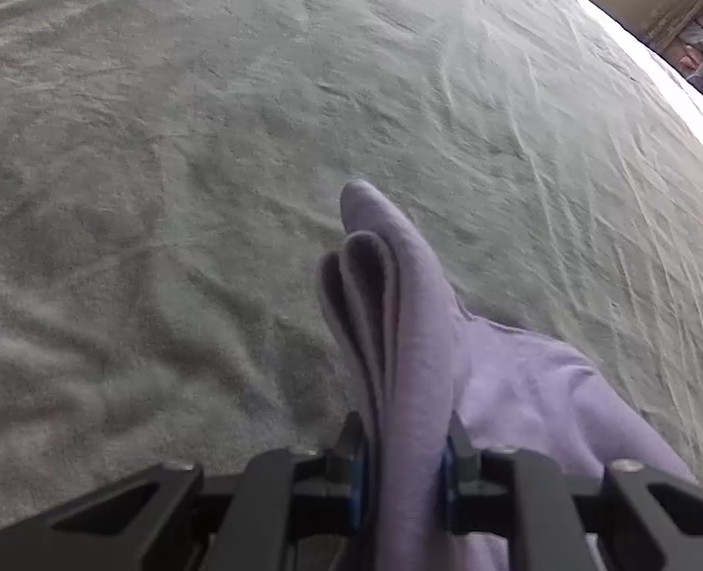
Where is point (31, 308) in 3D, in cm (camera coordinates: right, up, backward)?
(-11.5, -0.8, -18.2)

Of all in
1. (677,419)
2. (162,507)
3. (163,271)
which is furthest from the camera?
(677,419)

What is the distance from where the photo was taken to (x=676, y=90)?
44.28 inches

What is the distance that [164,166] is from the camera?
0.824 feet

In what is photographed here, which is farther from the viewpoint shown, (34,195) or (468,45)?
(468,45)

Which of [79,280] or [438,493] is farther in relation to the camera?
[79,280]

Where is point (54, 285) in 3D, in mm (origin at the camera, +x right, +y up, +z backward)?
(-110, 0, -192)

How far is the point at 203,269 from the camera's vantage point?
22.9cm

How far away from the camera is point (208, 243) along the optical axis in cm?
23.9

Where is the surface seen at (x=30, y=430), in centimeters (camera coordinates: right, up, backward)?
(-10.3, -4.5, -15.8)

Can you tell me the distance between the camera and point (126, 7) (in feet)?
1.006

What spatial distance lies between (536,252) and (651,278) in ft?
0.487

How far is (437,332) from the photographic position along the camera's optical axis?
0.464 ft

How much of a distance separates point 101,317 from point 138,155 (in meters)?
0.087

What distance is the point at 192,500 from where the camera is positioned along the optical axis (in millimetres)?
87

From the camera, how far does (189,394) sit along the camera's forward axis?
19.6 cm

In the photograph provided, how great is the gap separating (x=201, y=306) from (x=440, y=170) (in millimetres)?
198

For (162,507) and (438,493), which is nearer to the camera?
(162,507)

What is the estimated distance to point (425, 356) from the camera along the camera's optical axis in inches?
5.38

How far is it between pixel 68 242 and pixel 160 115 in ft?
0.306

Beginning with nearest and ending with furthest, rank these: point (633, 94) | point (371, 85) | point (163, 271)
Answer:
1. point (163, 271)
2. point (371, 85)
3. point (633, 94)

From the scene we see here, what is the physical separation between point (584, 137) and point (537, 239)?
0.248 m

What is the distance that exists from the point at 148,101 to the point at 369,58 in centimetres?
19.6
